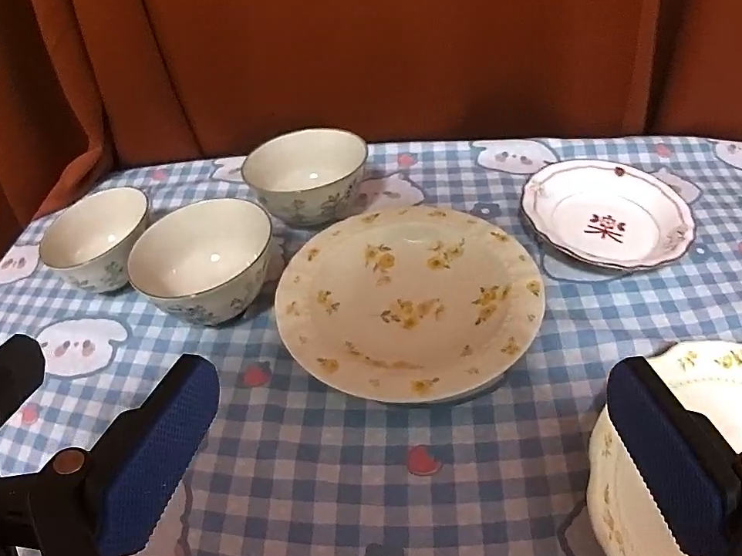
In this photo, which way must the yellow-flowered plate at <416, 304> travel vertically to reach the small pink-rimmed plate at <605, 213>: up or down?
up

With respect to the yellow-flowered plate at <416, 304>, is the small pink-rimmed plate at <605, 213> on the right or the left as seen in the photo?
right

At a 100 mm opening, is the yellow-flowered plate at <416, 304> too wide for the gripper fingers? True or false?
true

